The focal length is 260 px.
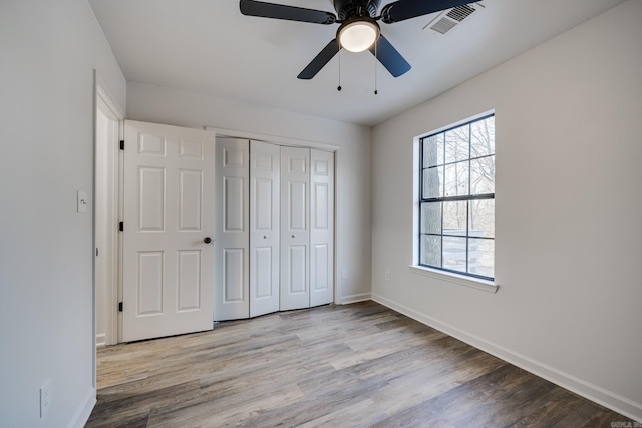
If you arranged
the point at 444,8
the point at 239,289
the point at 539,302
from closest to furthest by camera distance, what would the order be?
the point at 444,8, the point at 539,302, the point at 239,289

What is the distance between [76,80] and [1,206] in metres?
0.95

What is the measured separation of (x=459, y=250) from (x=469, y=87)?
1578 mm

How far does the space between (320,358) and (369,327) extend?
0.81 meters

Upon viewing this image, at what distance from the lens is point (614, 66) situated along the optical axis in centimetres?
162

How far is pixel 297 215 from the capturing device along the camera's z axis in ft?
10.9

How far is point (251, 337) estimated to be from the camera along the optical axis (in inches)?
100

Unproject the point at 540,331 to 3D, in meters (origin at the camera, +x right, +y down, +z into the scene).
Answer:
(1.65, 0.88, 1.94)

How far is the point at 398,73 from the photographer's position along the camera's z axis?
1.84 meters

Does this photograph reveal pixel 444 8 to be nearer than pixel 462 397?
Yes

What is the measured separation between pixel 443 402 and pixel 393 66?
7.40ft

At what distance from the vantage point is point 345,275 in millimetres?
3602

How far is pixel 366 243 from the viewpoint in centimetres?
377

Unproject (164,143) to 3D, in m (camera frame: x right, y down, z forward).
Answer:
(-1.54, -0.69, 2.53)

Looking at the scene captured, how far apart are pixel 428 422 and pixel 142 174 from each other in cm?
298

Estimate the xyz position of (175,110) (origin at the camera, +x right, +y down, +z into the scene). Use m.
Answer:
(-1.52, -1.08, 2.69)

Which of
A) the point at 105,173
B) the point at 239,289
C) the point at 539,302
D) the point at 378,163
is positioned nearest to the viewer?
the point at 539,302

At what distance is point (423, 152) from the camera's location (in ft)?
10.1

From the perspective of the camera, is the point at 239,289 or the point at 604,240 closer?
the point at 604,240

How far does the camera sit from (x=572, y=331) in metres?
1.78

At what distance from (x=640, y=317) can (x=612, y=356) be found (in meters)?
0.30

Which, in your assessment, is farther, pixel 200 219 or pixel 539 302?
pixel 200 219

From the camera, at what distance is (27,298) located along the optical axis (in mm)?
1045
